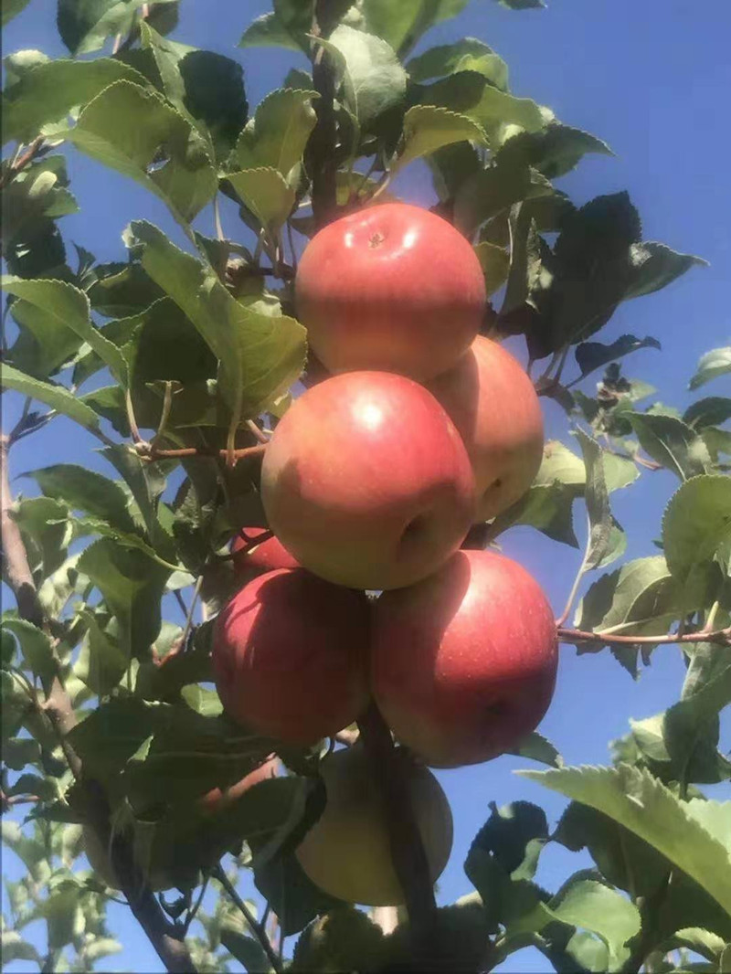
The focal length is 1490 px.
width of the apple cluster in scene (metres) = 0.115
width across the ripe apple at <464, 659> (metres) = 0.082
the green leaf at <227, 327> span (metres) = 0.086
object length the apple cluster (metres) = 0.263
